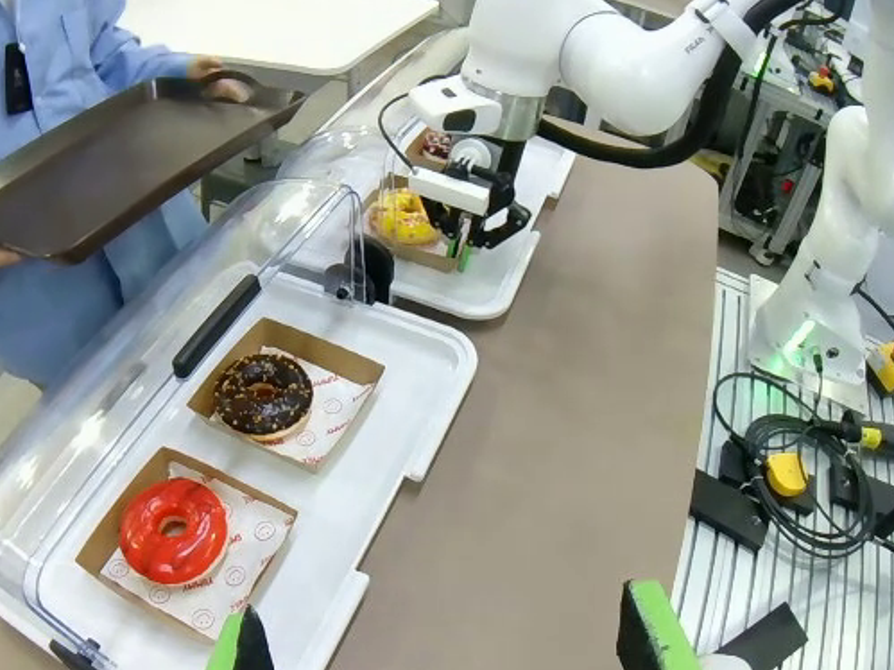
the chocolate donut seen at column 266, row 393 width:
8.9 cm
